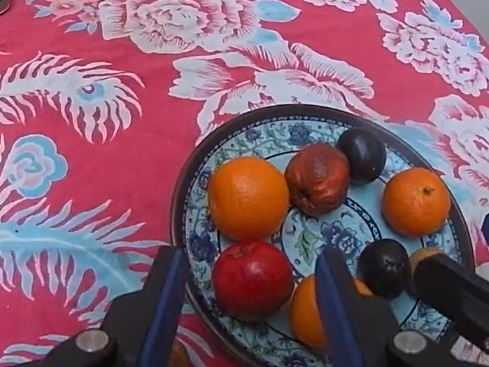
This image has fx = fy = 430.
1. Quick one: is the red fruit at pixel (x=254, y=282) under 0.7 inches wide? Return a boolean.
false
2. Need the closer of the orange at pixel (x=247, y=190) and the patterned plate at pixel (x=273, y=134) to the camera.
Looks like the orange.
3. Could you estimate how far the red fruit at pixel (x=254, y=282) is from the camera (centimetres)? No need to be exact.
I'd say 15 centimetres.
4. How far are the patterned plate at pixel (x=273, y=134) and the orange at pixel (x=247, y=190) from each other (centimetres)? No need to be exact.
I'd say 6 centimetres.
